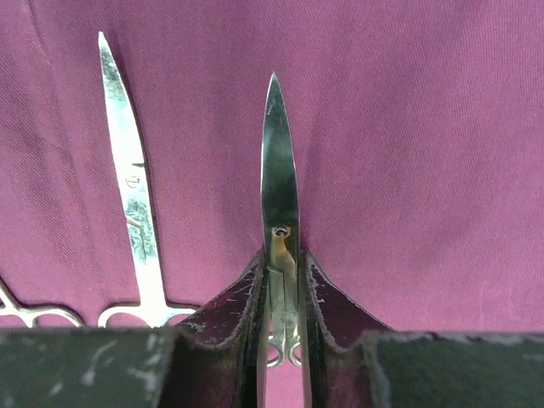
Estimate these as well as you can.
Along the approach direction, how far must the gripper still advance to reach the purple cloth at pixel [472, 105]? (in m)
0.022m
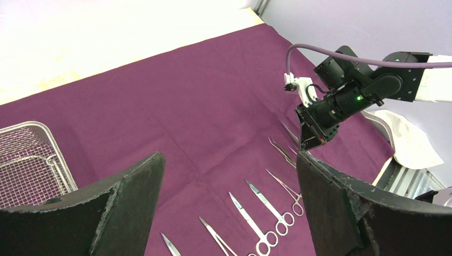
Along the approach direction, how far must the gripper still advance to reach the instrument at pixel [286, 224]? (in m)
0.073m
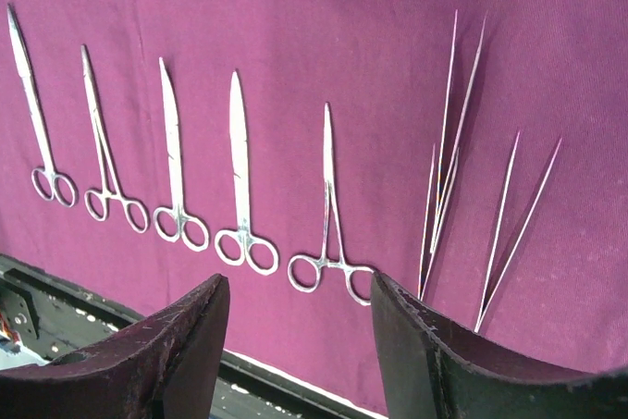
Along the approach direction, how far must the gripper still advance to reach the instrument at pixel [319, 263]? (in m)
0.069m
